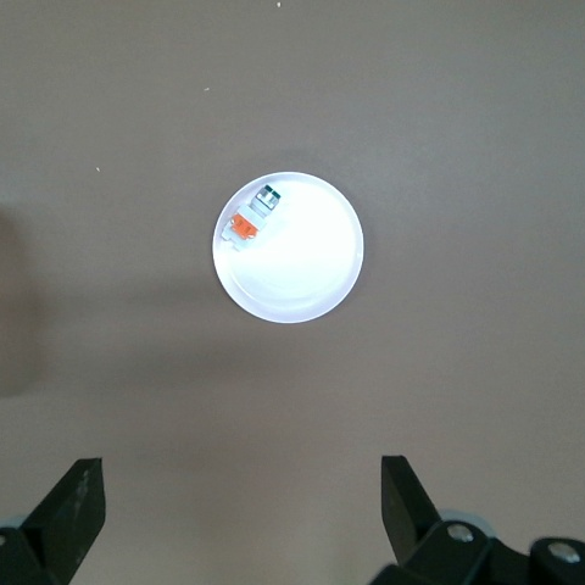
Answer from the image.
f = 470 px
**Looking at the picture, what's the actual width of the plate? Report lengths in inches.**
7.3 inches.

**Along the viewing direction, how far away is the plate? Report lengths in inches.**
23.4 inches.

